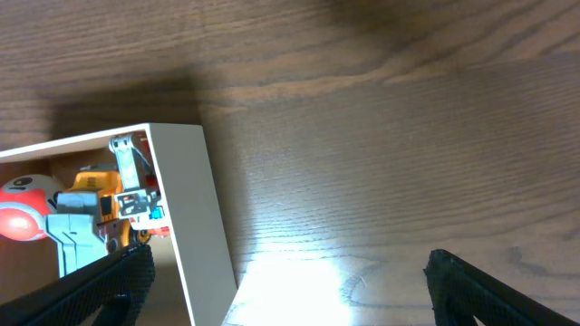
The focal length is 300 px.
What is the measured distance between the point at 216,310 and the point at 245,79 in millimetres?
221

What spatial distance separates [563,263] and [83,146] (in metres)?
0.472

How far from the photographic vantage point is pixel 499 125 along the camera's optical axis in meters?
0.281

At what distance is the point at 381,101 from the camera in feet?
0.950

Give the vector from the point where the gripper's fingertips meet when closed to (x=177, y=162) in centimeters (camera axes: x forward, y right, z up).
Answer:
(14.8, -9.1, 3.4)

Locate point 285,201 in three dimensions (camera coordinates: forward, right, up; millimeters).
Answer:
(309, -2, -42)

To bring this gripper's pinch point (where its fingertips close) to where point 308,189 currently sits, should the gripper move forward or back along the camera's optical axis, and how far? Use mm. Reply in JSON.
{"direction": "forward", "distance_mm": 210}

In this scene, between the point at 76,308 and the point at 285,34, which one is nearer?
the point at 76,308

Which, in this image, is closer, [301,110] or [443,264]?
[443,264]

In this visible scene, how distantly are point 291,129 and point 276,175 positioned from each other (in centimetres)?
4.9

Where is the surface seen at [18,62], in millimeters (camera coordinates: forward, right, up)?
(321, -296, 110)

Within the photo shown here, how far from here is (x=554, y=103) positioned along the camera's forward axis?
275 mm

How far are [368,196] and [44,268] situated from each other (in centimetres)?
33.7

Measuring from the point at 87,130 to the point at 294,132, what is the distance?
0.749 feet

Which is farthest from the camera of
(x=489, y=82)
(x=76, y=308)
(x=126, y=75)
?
(x=126, y=75)

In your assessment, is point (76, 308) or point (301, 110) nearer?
point (76, 308)

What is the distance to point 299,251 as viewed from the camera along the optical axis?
0.312 meters

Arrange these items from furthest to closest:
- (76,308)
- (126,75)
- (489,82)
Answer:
(126,75) → (489,82) → (76,308)

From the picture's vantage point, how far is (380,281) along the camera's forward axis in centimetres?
30.7

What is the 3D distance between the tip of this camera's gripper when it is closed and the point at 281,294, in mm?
249

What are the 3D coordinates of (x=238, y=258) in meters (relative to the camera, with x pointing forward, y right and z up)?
(0.319, -0.053, -0.105)

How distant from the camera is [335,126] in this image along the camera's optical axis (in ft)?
0.973

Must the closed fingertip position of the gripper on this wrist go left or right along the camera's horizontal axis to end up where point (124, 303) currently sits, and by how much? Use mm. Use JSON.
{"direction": "left", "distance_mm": 46}

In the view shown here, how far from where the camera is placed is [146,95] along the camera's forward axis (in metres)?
0.312

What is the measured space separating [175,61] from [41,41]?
0.502ft

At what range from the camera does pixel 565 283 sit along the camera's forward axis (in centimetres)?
28.9

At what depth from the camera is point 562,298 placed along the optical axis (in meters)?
0.291
